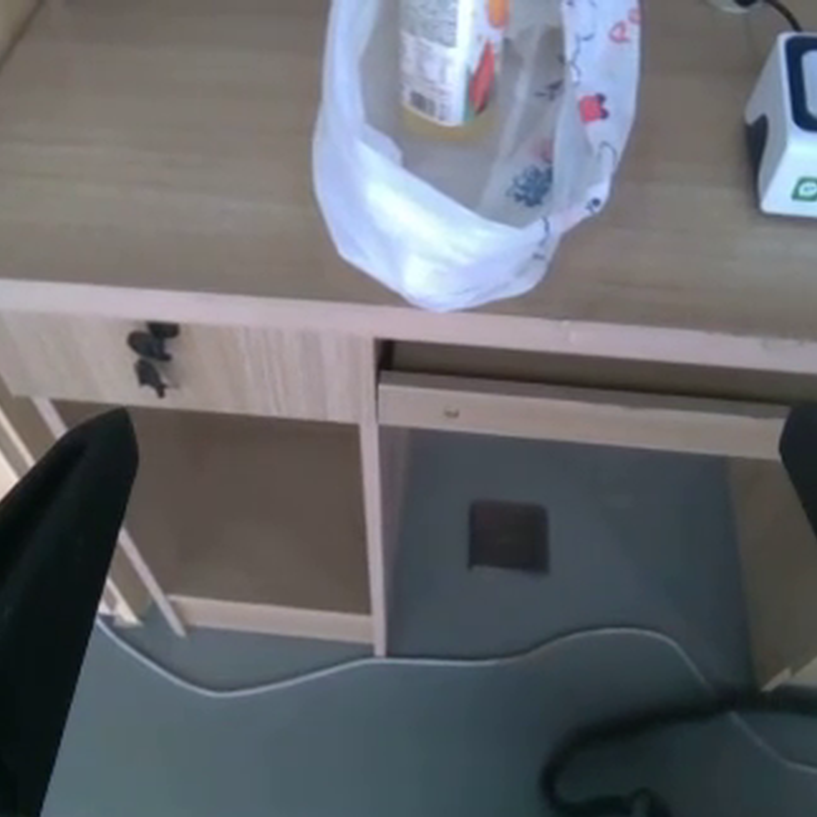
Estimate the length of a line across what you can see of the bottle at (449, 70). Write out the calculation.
Actual span ≈ 6.9 cm
Opposite edges: (402, 70), (500, 70)
Apparent span = 500 - 402 = 98 px
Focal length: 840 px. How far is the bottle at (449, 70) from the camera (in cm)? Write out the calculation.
Depth = focal length · actual span / apparent span = 840 · 6.9 / 98 = 59.1 cm
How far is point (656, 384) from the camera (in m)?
0.609
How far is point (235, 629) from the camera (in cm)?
117.3
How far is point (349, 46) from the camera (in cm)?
48.6
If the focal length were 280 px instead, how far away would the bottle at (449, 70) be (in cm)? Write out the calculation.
Depth = focal length · actual span / apparent span = 280 · 6.9 / 98 = 19.7 cm
